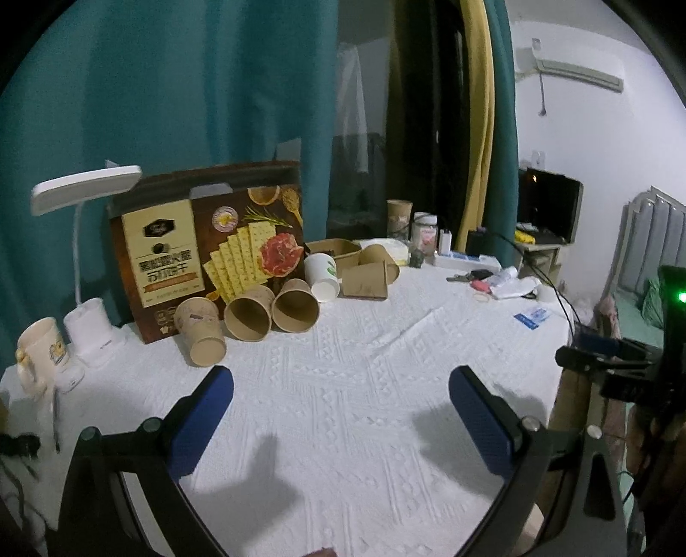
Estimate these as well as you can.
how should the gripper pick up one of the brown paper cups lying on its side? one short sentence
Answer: Close gently around its sides so the thin paper doesn't crush.
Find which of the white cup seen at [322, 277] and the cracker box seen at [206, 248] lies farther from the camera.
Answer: The white cup is farther.
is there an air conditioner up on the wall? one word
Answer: Yes
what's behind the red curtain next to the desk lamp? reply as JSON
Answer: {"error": "the curtain by the desk lamp is teal, not red", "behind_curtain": null}
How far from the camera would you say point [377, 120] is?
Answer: It's about 120.4 cm away.
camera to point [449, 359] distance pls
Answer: Roughly 35.7 cm from the viewpoint.
